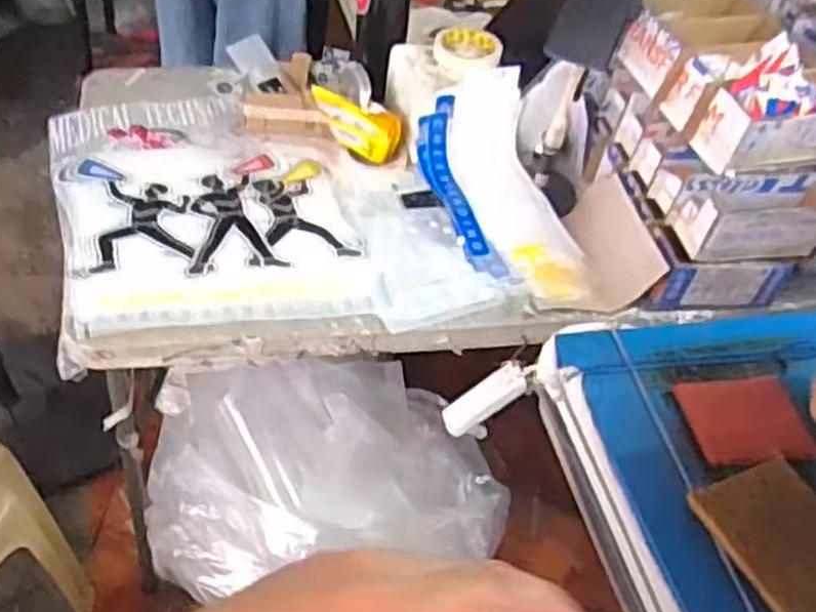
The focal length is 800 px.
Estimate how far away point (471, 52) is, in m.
1.14
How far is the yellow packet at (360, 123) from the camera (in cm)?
114.4
